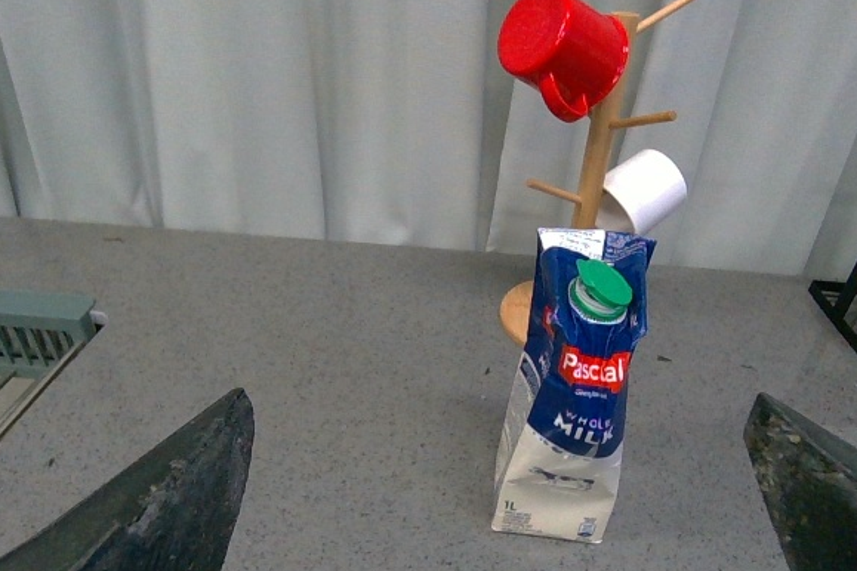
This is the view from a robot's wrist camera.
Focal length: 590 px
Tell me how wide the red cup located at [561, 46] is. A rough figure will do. That'd be about 9 cm.
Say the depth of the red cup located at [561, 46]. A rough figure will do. 40 cm, roughly.
